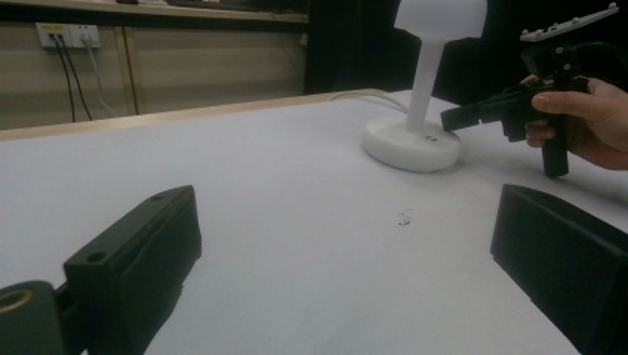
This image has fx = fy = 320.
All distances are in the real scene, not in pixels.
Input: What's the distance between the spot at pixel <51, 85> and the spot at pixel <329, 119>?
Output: 46.3 inches
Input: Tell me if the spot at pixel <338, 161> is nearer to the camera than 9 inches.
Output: No
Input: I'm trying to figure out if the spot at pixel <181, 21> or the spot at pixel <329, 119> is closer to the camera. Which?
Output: The spot at pixel <329, 119>
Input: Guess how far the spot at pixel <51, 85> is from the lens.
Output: 44.4 inches
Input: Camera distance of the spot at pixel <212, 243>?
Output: 8.9 inches
